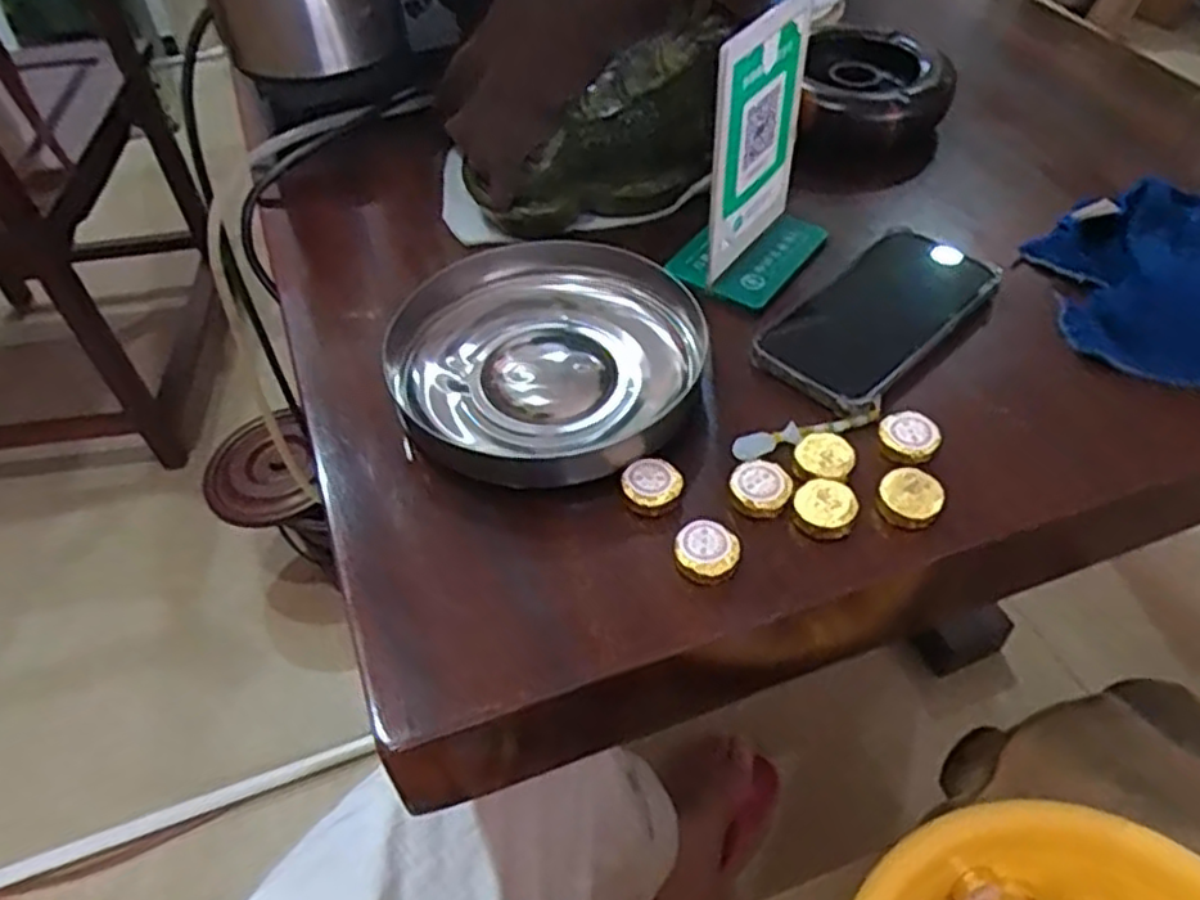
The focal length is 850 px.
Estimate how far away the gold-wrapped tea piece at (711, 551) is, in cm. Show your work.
Edges: (673, 551), (741, 551)
Real span ≈ 3.3 cm
Span in the image = 741 − 673 = 68 px
Distance from the camera = focal length × real span ÷ span in the image = 850 × 3.3 ÷ 68 = 41.2 cm
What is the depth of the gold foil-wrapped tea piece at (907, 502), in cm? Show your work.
Edges: (878, 497), (946, 497)
Real span ≈ 3.5 cm
Span in the image = 946 − 878 = 68 px
Distance from the camera = focal length × real span ÷ span in the image = 850 × 3.5 ÷ 68 = 43.8 cm
